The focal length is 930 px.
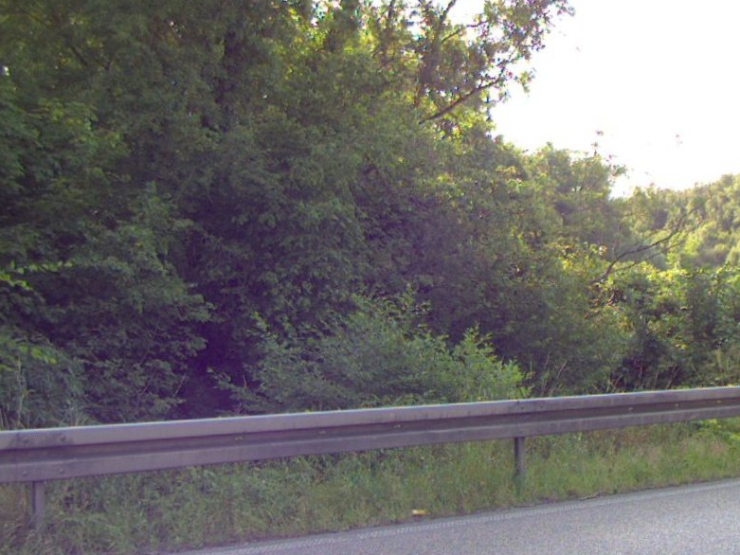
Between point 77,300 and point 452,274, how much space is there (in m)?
6.93

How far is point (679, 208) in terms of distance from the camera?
2446 cm

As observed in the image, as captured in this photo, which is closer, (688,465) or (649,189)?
(688,465)

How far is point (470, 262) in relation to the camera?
16121 mm

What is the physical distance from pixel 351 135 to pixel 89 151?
3924mm

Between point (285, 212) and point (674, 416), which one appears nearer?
point (674, 416)

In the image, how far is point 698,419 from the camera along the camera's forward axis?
33.8ft

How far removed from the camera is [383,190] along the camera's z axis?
62.0 feet

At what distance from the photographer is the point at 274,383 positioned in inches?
450

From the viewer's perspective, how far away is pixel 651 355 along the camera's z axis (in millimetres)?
22051

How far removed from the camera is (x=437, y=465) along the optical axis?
772cm

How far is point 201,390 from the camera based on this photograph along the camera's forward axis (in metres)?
15.6

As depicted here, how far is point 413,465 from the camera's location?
7.80 meters

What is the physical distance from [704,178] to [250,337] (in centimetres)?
1471

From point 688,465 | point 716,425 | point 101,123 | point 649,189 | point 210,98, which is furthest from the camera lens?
point 649,189

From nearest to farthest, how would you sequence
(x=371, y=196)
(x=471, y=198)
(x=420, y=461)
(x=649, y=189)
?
(x=420, y=461)
(x=471, y=198)
(x=371, y=196)
(x=649, y=189)

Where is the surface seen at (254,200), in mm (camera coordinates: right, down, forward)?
(-1928, -1238, 15729)

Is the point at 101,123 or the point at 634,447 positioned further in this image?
the point at 101,123

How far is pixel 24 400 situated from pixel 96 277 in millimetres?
3393

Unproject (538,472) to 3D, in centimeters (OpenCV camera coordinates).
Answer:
(145, 161, 794)

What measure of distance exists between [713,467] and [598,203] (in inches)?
720

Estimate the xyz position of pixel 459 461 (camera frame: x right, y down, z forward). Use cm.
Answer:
(75, 149, 780)

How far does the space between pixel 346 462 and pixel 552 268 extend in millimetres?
13319
